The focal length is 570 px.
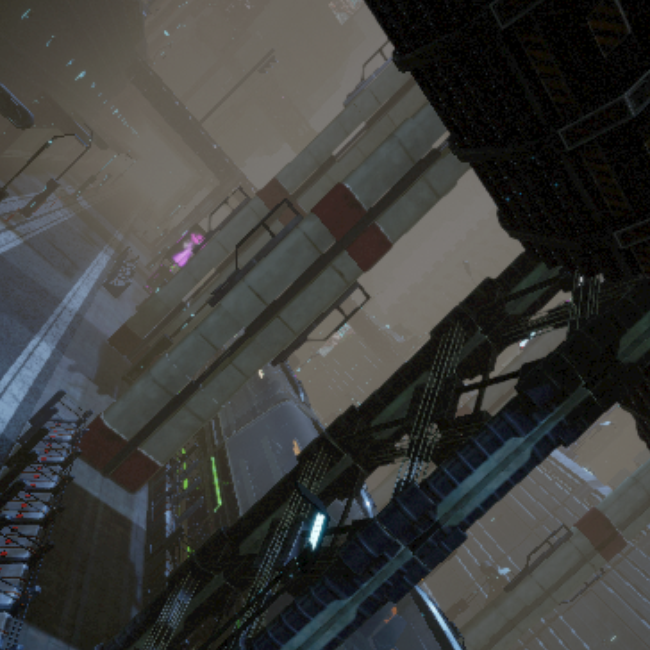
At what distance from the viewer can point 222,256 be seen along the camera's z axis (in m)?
25.5

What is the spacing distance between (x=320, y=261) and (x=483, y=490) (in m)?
9.79

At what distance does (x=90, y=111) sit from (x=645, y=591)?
58.6 meters

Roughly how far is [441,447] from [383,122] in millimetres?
20395

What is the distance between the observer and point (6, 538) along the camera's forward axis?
395 inches

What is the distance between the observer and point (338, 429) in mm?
9097

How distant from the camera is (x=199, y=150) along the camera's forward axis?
2244 inches

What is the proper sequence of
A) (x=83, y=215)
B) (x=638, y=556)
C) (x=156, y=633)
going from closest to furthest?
(x=156, y=633)
(x=638, y=556)
(x=83, y=215)

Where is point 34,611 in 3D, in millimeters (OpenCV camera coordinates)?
(-5179, 5144, 9776)

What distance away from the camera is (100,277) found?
34282mm

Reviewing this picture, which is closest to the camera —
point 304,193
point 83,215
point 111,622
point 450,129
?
point 450,129

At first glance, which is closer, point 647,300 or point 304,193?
point 647,300

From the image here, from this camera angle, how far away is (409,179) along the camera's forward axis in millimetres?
15720

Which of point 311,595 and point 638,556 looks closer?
point 311,595

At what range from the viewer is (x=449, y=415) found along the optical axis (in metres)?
7.63

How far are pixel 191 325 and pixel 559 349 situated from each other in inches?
826

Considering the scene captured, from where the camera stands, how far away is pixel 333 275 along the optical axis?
16.0m

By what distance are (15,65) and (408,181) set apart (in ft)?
77.9

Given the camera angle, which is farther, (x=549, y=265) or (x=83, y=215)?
(x=83, y=215)

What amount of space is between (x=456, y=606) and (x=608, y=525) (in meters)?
13.9

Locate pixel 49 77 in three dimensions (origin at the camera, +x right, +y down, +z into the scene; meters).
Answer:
(-16.16, -14.20, 36.46)

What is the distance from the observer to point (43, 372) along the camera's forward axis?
59.2ft

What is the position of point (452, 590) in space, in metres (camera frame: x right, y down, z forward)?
(9.06, 18.83, 38.02)
